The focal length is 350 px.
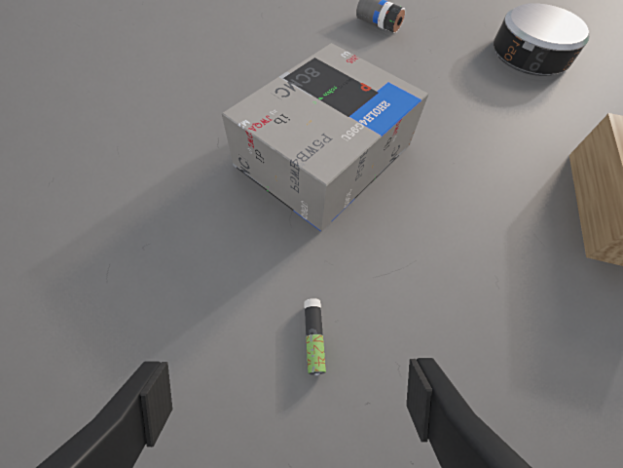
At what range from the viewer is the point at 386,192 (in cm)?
28.2

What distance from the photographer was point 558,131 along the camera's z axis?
327 mm

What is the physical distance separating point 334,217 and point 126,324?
0.16 meters

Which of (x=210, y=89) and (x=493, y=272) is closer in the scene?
(x=493, y=272)

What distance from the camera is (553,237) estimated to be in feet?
0.87

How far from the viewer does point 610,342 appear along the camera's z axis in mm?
224

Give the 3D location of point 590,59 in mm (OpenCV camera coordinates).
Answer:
(312, -195, 391)

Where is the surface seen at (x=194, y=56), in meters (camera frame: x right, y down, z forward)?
(-0.124, -0.187, 0.368)

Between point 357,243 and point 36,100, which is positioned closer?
point 357,243

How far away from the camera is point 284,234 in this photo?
10.15 inches

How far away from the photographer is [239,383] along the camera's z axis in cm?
20.4

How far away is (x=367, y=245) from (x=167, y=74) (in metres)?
0.27

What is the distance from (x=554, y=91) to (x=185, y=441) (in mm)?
444

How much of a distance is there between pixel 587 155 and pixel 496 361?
0.19 meters

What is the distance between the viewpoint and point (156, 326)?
0.720 ft

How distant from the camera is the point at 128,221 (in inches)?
10.18

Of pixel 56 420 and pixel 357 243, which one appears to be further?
pixel 357 243

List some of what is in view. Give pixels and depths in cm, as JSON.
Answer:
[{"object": "battery", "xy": [314, 337], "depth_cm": 20.9}, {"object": "box", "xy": [323, 132], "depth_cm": 23.7}, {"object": "can", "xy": [540, 39], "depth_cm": 34.4}]
